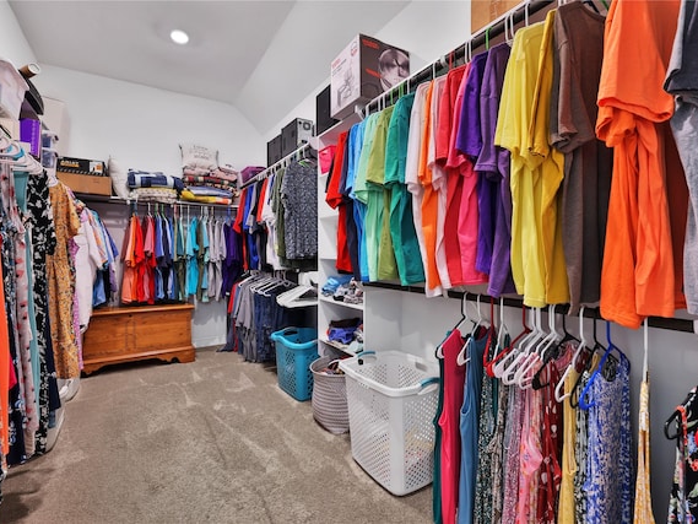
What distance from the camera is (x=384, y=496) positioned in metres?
1.58

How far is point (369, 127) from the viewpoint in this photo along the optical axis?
1706 millimetres

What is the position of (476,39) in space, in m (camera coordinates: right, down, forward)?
(0.51, -0.89, 1.41)

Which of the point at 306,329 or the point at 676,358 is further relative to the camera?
the point at 306,329

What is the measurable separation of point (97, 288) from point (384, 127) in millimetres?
3097

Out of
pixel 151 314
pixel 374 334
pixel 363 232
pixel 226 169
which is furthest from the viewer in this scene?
pixel 226 169

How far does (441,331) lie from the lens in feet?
6.53

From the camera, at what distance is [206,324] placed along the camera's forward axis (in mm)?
4347

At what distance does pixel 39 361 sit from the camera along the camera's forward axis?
5.98 ft

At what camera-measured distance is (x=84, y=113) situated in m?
3.74

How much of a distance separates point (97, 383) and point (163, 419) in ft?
3.77

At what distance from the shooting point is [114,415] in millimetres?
2469

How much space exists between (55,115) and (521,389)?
417 centimetres

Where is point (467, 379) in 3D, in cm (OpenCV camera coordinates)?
(45, 44, 132)

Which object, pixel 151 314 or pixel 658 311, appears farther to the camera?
pixel 151 314

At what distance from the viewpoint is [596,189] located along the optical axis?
0.98 metres

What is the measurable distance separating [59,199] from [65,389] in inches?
52.9

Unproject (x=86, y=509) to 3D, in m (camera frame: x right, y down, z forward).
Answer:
(-1.12, 1.06, 1.57)

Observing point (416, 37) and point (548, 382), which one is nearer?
point (548, 382)

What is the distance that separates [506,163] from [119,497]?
211 centimetres

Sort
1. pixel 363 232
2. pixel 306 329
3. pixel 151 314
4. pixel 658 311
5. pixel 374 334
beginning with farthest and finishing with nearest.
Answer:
pixel 151 314 → pixel 306 329 → pixel 374 334 → pixel 363 232 → pixel 658 311

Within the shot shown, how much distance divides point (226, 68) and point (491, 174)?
337 cm

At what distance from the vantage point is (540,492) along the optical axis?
44.5 inches
